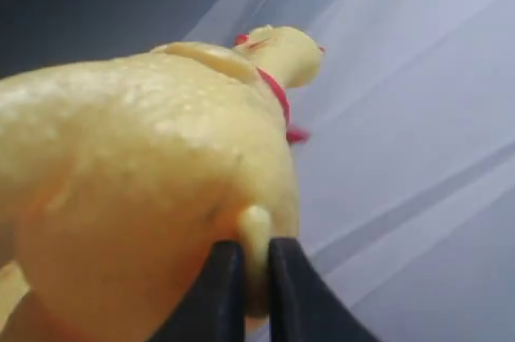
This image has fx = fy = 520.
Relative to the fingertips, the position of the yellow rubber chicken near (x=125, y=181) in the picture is higher.
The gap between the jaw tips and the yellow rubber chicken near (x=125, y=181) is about 0.04m.
